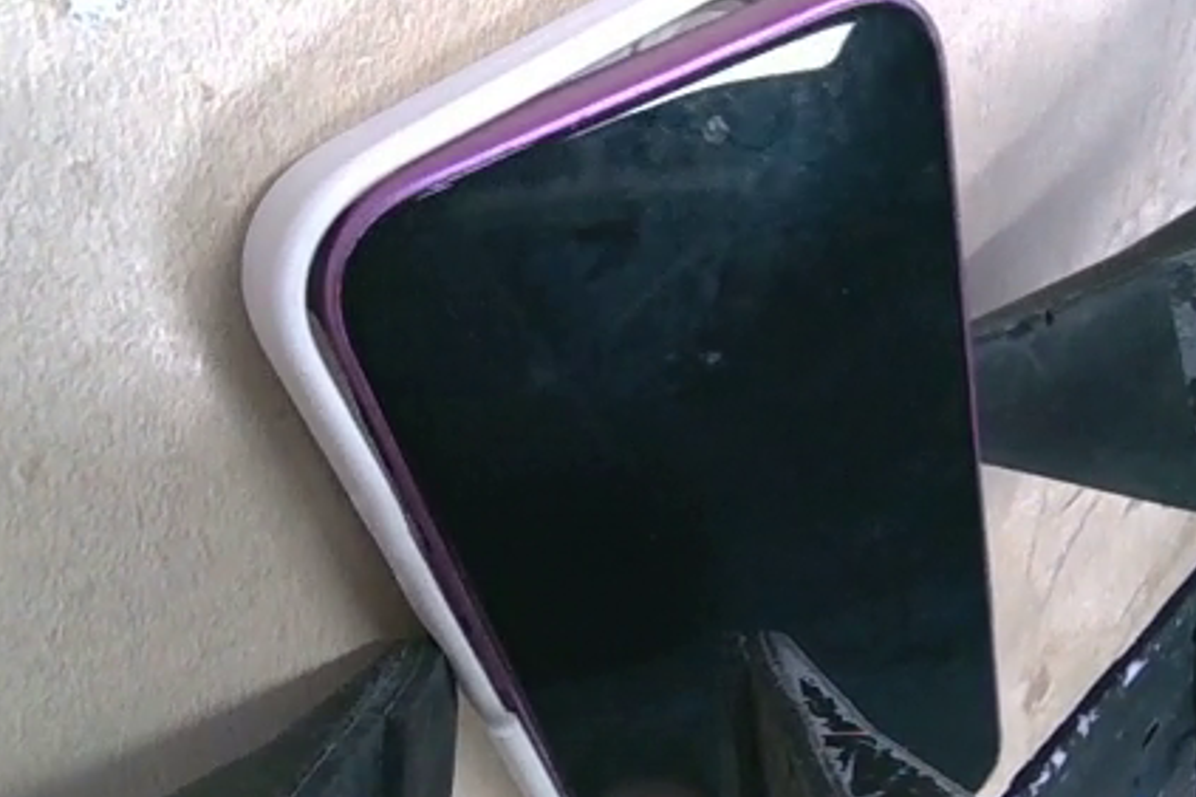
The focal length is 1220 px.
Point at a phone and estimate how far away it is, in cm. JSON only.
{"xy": [634, 300], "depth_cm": 12.4}
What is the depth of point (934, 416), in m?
0.15
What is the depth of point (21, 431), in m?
0.11
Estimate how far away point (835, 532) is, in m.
0.15
